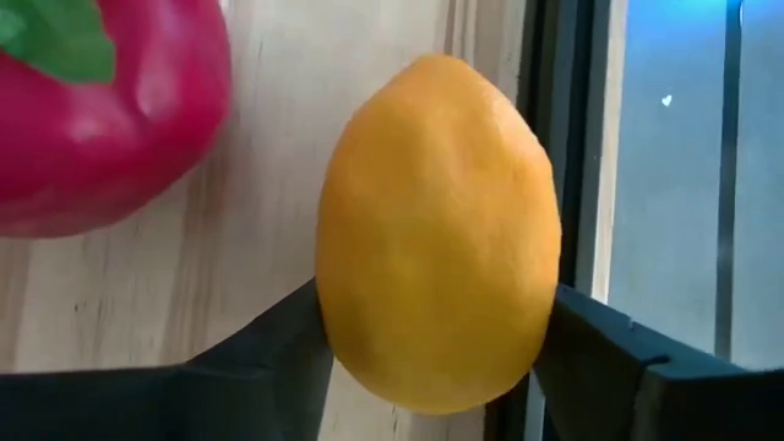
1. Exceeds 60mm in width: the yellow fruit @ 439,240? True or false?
False
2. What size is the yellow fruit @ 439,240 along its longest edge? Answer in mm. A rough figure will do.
74mm, roughly.
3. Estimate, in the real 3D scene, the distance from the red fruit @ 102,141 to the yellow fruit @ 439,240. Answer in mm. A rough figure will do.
Roughly 55mm in a straight line.
